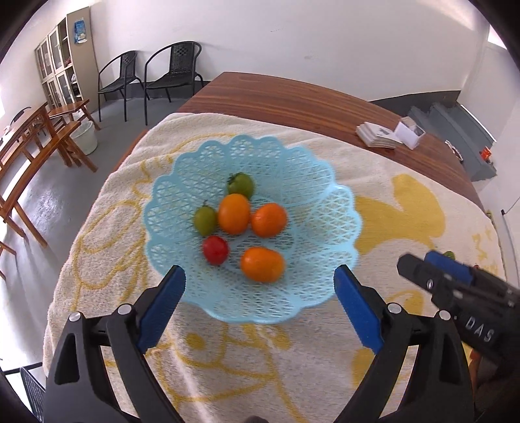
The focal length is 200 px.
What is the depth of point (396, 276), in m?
0.21
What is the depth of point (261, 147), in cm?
25.0
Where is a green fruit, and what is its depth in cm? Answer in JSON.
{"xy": [240, 182], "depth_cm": 22.7}
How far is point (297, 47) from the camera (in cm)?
126.6
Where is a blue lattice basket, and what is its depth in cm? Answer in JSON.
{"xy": [320, 234], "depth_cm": 21.4}
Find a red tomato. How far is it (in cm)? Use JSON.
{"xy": [215, 249], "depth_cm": 18.8}
